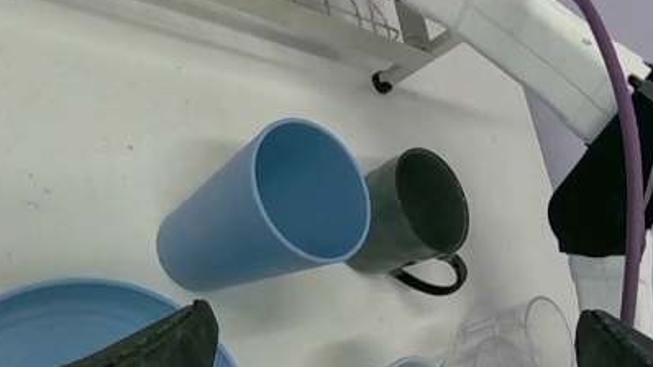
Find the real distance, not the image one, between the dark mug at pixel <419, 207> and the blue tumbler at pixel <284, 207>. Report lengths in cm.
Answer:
From the dark mug at pixel <419, 207> to the blue tumbler at pixel <284, 207> it is 14.2 centimetres.
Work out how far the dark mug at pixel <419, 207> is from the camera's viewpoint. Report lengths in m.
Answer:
The range from the camera to the dark mug at pixel <419, 207> is 0.538 metres.
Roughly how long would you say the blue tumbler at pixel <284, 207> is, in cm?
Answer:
The maximum extent of the blue tumbler at pixel <284, 207> is roughly 13.5 centimetres.
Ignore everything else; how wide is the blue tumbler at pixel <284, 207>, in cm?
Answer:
The breadth of the blue tumbler at pixel <284, 207> is about 7.5 centimetres.
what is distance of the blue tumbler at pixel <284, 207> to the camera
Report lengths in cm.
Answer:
The z-distance from the camera to the blue tumbler at pixel <284, 207> is 42.9 centimetres.
